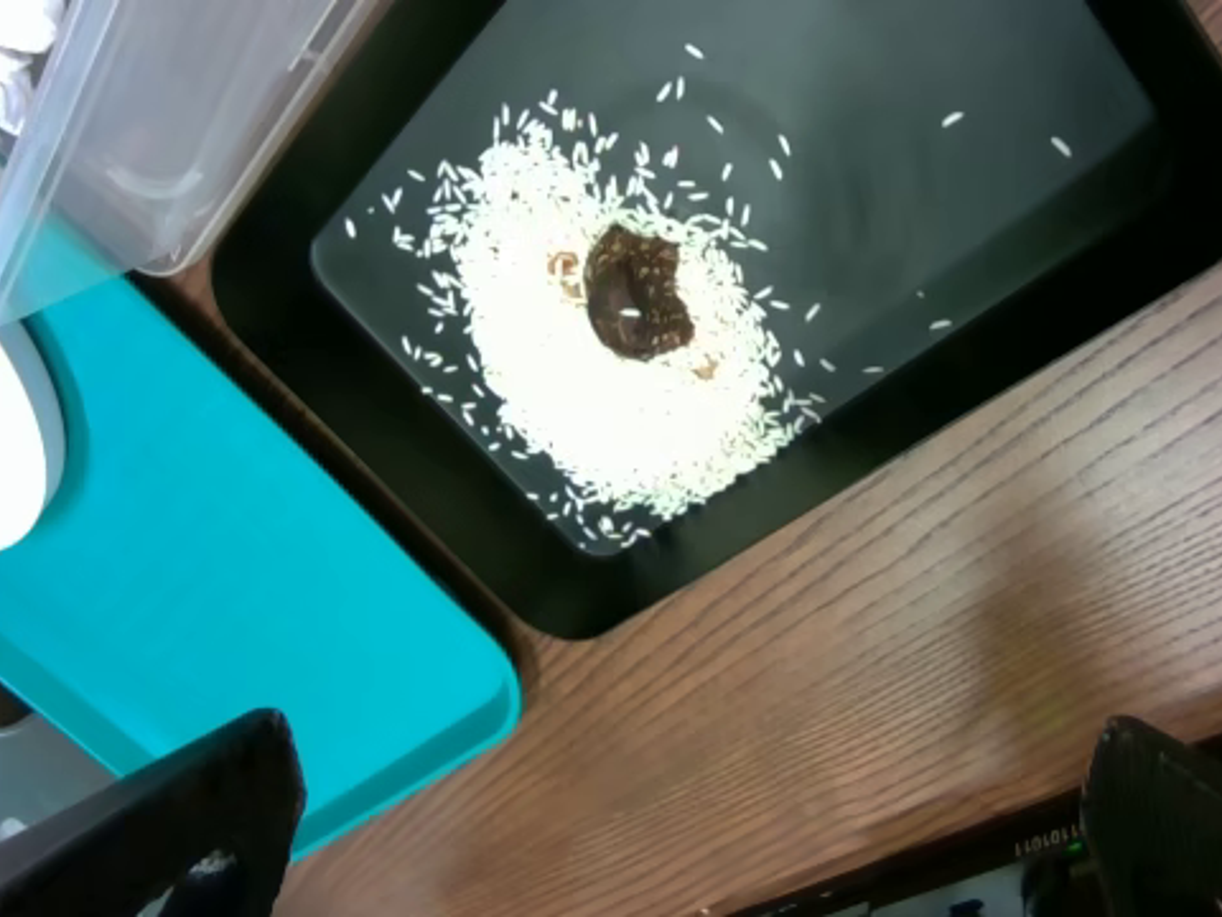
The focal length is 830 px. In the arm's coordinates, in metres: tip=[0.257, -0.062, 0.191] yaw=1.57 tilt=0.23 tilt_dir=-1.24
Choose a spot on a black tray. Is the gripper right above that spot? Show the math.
Black tray: at (1047, 281)
Going straight down, the gripper lands at: (826, 275)
Error right in the image ≈ 0.065 m
Error up in the image ≈ 0.003 m
Image right, in the arm's axes = (cos(yaw), sin(yaw)) = (cos(1.57), sin(1.57)) = (0.001, 1.000)
Image up, in the arm's axes = (-sin(yaw), cos(yaw)) = (-1.000, 0.001)
Move = error right * image right + error up * image up = 0.065 * (0.001, 1.000) + 0.003 * (-1.000, 0.001) = (-0.003, 0.065) m
Target = tip + move = (0.257, -0.062) + (-0.003, 0.065) = (0.254, 0.003) m
Length of the move = sqrt((-0.003)^2 + 0.065^2) = 0.065 m
Lined up (within 0.02 m)? 0.065 >= 0.02, so no
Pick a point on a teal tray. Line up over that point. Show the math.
Teal tray: at (204, 594)
Going straight down, the gripper lands at: (826, 275)
Error right in the image ≈ -0.295 m
Error up in the image ≈ -0.182 m
Image right, in the arm's axes = (cos(yaw), sin(yaw)) = (cos(1.57), sin(1.57)) = (0.001, 1.000)
Image up, in the arm's axes = (-sin(yaw), cos(yaw)) = (-1.000, 0.001)
Move = error right * image right + error up * image up = -0.295 * (0.001, 1.000) + (-0.182) * (-1.000, 0.001) = (0.182, -0.295) m
Target = tip + move = (0.257, -0.062) + (0.182, -0.295) = (0.439, -0.357) m
Length of the move = sqrt(0.182^2 + (-0.295)^2) = 0.347 m
Already lined up (within 0.02 m)? 0.347 >= 0.02, so no
